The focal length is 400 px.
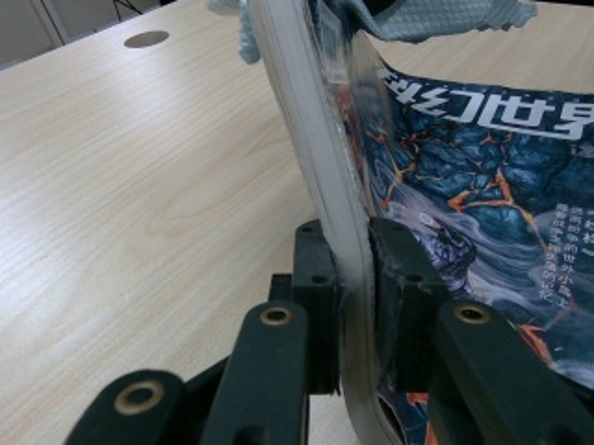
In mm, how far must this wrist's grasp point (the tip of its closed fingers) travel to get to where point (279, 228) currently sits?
103

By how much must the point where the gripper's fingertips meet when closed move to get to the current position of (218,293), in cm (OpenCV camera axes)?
(-5.1, 2.5, 7.4)

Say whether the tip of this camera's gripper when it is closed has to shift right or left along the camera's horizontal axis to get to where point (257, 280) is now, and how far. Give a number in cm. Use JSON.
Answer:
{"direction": "left", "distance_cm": 3.4}

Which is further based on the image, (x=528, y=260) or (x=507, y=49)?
(x=507, y=49)

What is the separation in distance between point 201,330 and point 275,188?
0.315 ft

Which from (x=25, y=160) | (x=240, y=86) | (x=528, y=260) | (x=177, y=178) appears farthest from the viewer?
(x=240, y=86)

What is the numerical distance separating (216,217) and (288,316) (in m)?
0.162

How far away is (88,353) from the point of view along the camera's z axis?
17.3 cm

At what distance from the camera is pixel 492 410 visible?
0.162ft

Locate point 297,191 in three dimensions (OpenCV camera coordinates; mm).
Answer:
(1, -18, 232)

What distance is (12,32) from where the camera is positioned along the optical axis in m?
1.562

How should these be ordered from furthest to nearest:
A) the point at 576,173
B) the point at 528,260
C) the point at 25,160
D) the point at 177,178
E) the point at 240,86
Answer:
1. the point at 240,86
2. the point at 25,160
3. the point at 177,178
4. the point at 576,173
5. the point at 528,260

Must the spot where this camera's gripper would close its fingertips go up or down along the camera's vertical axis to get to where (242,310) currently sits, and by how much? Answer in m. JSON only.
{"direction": "down", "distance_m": 0.031}

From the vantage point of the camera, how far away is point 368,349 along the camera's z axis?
0.285 ft

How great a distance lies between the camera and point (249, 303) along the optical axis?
181mm

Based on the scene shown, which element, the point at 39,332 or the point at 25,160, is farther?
the point at 25,160

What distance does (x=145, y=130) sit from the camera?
0.995 feet

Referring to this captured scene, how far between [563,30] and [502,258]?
31.4 centimetres

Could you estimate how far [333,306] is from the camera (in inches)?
3.01

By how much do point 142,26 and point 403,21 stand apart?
412 mm

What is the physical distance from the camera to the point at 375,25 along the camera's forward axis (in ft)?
0.533

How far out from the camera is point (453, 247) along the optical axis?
176 mm

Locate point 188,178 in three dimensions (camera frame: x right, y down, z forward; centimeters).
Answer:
(-6.7, -2.7, 25.4)

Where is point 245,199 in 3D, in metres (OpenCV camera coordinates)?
(-0.029, -0.013, 0.233)

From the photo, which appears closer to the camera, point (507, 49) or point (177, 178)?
point (177, 178)

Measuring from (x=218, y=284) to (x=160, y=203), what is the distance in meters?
0.077

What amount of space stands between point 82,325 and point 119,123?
184 millimetres
